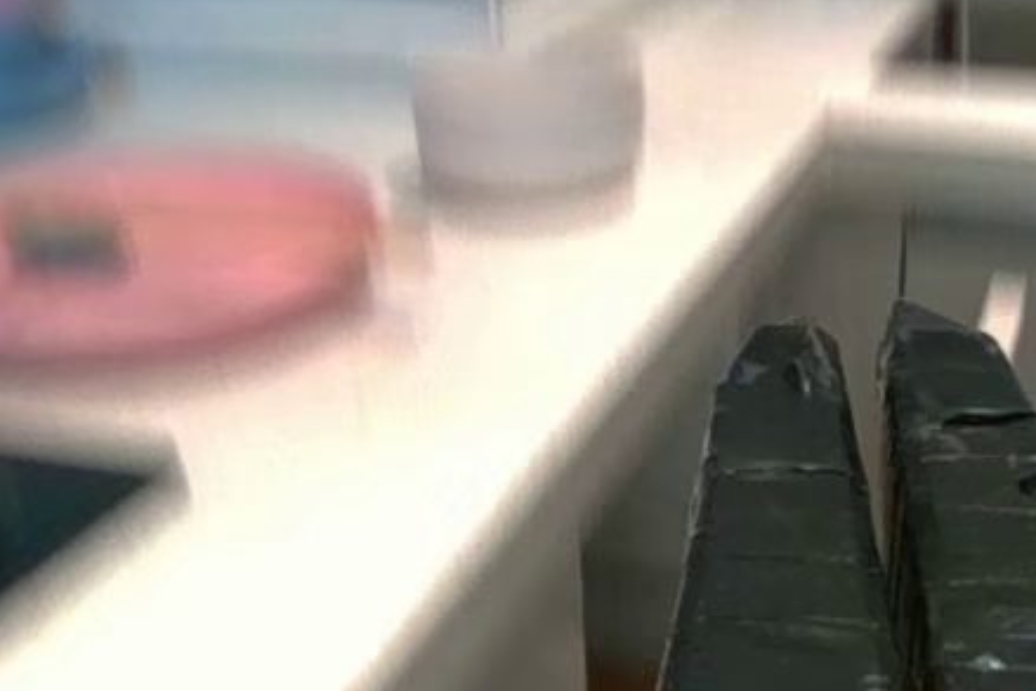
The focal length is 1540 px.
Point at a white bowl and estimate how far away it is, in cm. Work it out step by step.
Location: (522, 112)
Endpoints: (416, 127), (643, 117)
Size in pixels = √((643 - 416)² + (127 - 117)²) = 227 px
True size ≈ 10.5 cm
Depth = focal length × true size / size in pixels = 1540 × 10.5 / 227 = 71.2 cm
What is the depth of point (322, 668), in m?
0.386
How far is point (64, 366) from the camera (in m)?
0.535
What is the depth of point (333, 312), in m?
0.589
